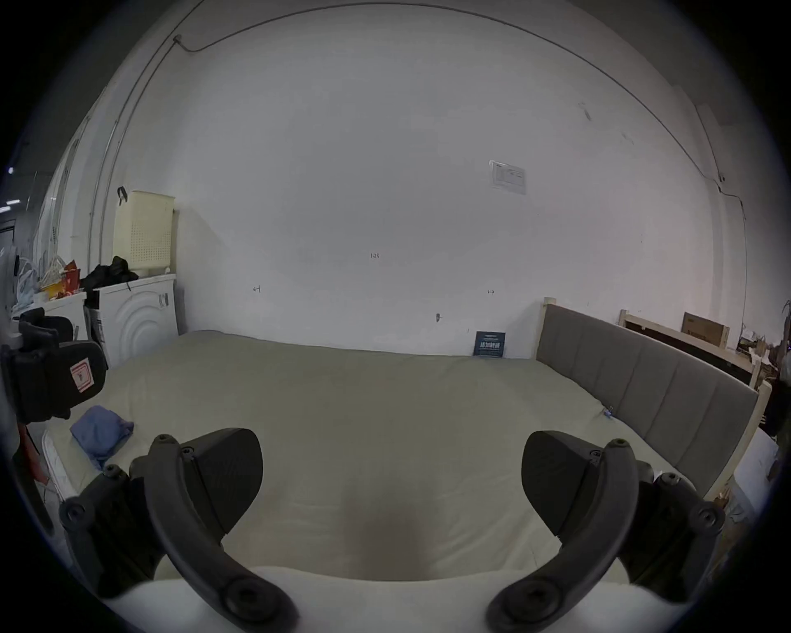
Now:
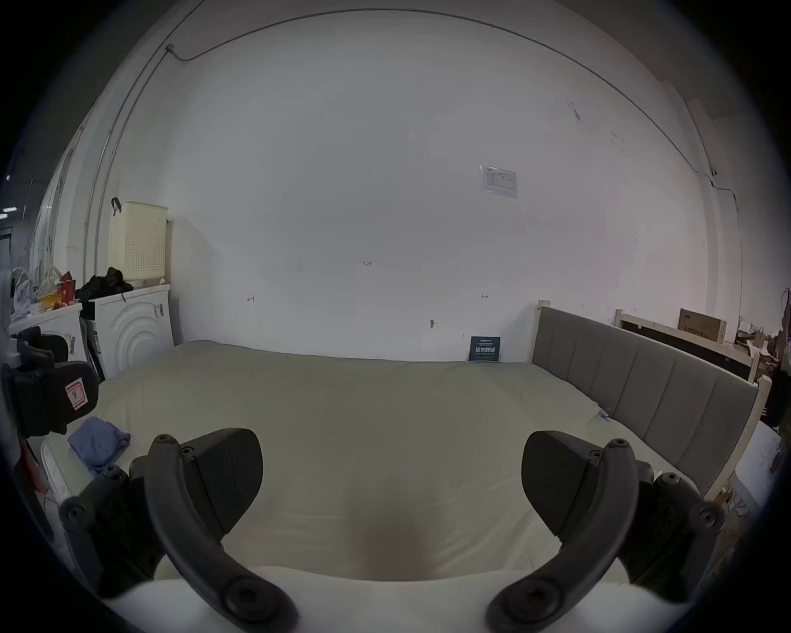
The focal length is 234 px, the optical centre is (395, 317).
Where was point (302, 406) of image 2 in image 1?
[307, 397]
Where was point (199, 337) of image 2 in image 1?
[204, 326]
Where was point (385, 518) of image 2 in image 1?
[390, 509]
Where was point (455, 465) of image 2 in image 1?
[460, 458]
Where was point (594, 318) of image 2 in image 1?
[599, 317]
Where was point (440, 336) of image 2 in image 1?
[445, 330]
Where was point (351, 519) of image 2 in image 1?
[357, 510]
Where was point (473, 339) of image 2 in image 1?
[479, 334]
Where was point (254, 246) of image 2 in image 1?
[261, 236]
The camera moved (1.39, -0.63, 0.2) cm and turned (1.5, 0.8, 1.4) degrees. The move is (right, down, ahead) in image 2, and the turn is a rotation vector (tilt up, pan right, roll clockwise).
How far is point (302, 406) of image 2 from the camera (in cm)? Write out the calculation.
In image 1: (307, 397)
Lens distortion: too large to triangulate
Depth ≈ 66.4 cm
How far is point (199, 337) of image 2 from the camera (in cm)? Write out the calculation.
In image 1: (204, 326)
Lens distortion: too large to triangulate
Depth ≈ 113.8 cm
